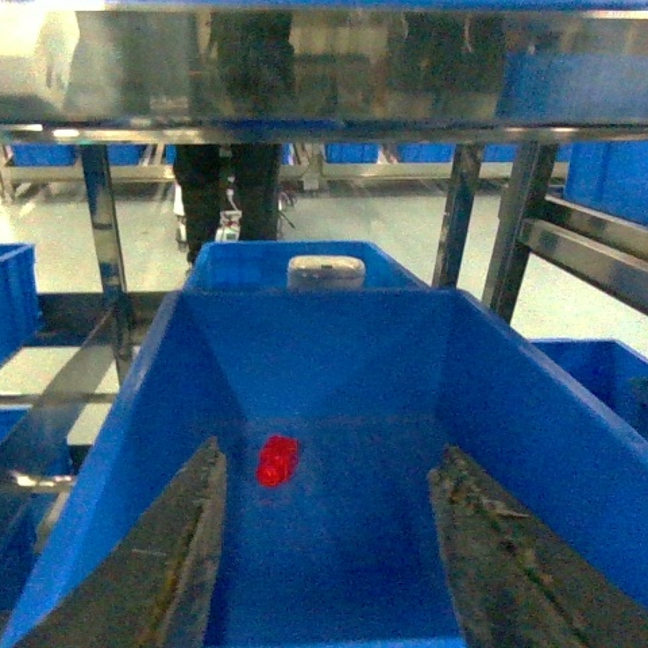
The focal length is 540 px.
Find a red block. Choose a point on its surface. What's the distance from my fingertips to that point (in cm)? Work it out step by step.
Where the fingertips would meet: at (318, 458), depth ≈ 10.1 cm
Red block: at (274, 461), depth ≈ 57.2 cm
Forward = object depth - fingertip depth = 57.2 - 10.1 = 47.1 cm
Right of the fingertips ≈ -0.5 cm
Down from the fingertips ≈ 10.9 cm
Total distance = √(forward² + right² + down²) = √(47.1² + (-0.5)² + 10.9²) = 48.3 cm
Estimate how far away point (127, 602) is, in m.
0.06
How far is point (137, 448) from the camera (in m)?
0.37
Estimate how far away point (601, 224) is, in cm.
83.2
